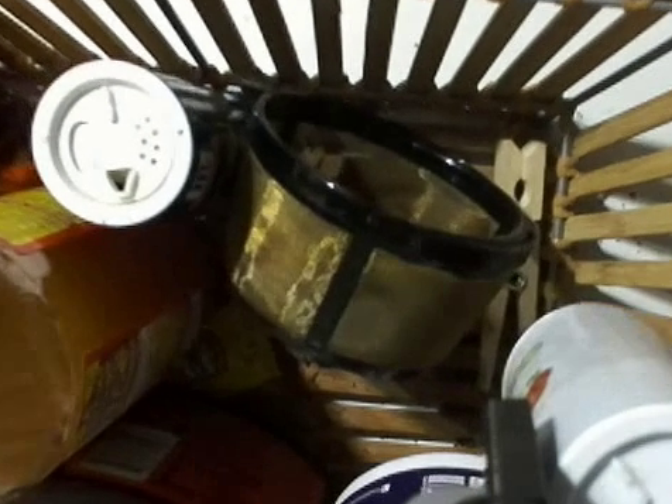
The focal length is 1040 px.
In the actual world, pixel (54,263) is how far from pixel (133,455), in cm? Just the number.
8

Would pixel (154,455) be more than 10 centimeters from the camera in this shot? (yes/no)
Yes

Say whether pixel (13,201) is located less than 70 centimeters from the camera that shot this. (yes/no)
Yes

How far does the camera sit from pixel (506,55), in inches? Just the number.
13

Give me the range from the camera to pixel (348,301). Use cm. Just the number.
29

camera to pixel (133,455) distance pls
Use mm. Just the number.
316

